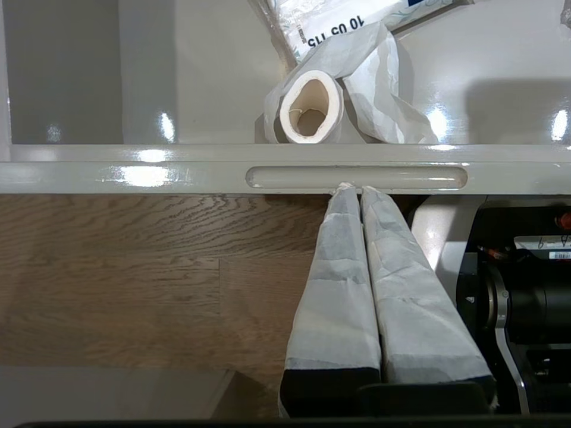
Estimate the camera's range to the white tissue pack at (323, 21). (Unit: cm)
37.7 cm
From the camera's point of view, is the cabinet drawer at (121, 178) or the spot at (506, 47) farther away?
The spot at (506, 47)
distance from camera to the white paper roll at (311, 106), in cm?
34.4 cm
How far is the white paper roll at (311, 106) from the cabinet drawer at (121, 178), in cm?
17.9 cm
Looking at this photo, is the spot at (432, 35) or the spot at (261, 176) farther from where the picture was taken?
The spot at (432, 35)
